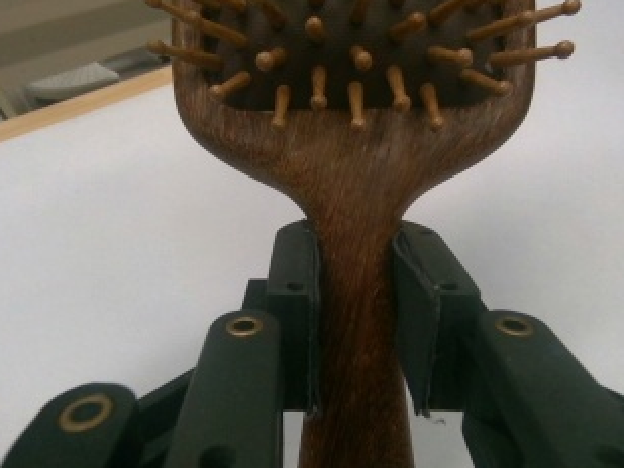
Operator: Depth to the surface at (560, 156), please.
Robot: 0.254 m
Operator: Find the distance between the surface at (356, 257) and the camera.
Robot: 0.082 m
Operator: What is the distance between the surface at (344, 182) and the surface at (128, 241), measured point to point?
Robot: 0.191 m
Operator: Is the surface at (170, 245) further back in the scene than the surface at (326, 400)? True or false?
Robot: true
